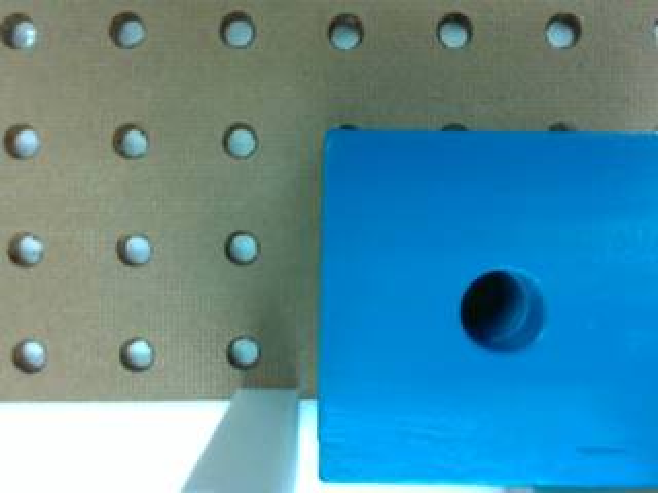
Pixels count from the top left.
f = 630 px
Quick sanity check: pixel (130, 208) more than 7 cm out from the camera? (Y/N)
Y
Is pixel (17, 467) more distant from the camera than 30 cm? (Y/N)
N
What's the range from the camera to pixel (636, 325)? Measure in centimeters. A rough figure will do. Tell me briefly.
Along the camera's viewing axis, pixel (636, 325) is 12 cm out.
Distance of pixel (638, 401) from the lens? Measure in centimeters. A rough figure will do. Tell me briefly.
Measured from the camera, pixel (638, 401) is 12 cm away.
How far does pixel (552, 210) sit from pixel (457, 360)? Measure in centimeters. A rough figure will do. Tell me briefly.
A string stretched from pixel (457, 360) to pixel (552, 210) would measure 3 cm.
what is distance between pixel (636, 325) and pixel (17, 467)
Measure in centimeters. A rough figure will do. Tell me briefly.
A straight line from pixel (636, 325) to pixel (17, 467) would be 14 cm long.
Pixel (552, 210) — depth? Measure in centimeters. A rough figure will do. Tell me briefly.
The distance between the lens and pixel (552, 210) is 12 cm.
